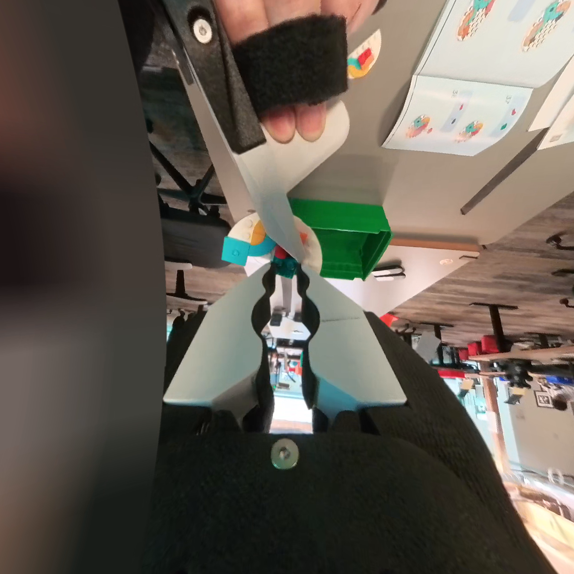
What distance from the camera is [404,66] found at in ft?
1.09

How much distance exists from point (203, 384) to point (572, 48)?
53.5 cm

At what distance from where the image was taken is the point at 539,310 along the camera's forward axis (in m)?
3.12

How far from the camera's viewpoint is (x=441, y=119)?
0.37 m

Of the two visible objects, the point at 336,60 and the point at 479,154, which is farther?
the point at 479,154

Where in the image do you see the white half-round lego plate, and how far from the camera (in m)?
(245, 231), 0.146 m

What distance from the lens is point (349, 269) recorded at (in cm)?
73.1

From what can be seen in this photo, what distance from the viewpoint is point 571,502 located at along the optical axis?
4284 mm

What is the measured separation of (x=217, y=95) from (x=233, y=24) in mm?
23

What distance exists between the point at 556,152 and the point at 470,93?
23.1 cm

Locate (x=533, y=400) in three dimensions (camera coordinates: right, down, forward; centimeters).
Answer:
(499.3, 229.5, 488.4)

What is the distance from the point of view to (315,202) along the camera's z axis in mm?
591

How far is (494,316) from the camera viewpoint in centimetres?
298.2

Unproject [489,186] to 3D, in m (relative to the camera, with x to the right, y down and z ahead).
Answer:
(0.430, -0.213, 0.511)

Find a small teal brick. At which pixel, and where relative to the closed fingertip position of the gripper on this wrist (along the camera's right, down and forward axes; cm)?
[285,268], offset (0.0, 0.1, 0.0)

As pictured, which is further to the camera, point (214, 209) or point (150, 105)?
point (214, 209)

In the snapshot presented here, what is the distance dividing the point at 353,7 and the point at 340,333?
124 mm

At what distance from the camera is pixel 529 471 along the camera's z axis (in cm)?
485.2

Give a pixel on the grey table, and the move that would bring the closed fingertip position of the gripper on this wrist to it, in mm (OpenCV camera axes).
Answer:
[404, 174], offset (243, -221, 346)

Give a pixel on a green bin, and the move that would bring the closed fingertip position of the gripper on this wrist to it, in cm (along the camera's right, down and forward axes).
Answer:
(344, 239), offset (17.3, -12.9, 56.4)

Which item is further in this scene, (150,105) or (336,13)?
(150,105)
